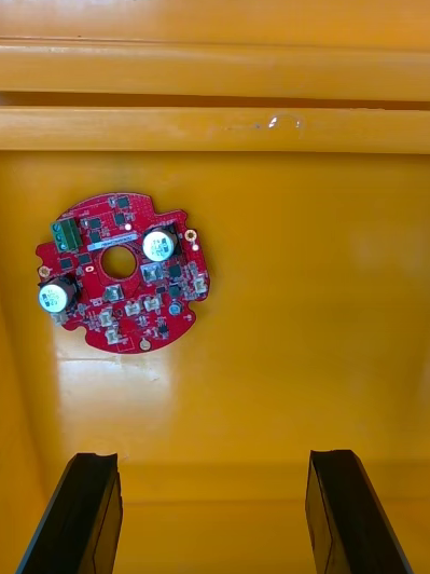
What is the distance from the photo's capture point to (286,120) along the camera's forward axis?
145 mm

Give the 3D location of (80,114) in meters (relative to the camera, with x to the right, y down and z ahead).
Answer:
(-0.047, -0.060, 0.144)

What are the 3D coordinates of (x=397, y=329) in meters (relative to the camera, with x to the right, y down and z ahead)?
(0.113, 0.026, 0.261)

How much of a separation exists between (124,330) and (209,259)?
63mm

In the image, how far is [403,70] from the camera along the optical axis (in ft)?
0.45

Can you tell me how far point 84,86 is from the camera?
14.0cm

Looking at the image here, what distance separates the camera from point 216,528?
0.32m

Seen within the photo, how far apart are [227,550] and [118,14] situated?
335 mm

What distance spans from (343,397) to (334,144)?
0.624 feet

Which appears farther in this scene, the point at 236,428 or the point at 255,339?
the point at 236,428

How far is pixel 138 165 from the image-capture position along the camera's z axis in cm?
21.6

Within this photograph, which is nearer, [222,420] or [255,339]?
[255,339]

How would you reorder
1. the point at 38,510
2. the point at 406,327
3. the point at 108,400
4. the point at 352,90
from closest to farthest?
1. the point at 352,90
2. the point at 406,327
3. the point at 108,400
4. the point at 38,510

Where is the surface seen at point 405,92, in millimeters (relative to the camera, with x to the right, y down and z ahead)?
(66, -67, 141)

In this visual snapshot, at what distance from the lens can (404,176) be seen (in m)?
0.22

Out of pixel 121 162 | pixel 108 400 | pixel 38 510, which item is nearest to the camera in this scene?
pixel 121 162

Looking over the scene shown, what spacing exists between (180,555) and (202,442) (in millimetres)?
79

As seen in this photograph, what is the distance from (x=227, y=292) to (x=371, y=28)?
0.497 ft

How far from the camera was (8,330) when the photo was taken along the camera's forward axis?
0.26 metres

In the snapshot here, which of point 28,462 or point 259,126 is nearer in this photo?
point 259,126

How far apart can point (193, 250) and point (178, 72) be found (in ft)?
0.34

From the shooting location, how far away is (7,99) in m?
0.15

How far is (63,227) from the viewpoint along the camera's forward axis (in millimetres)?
214
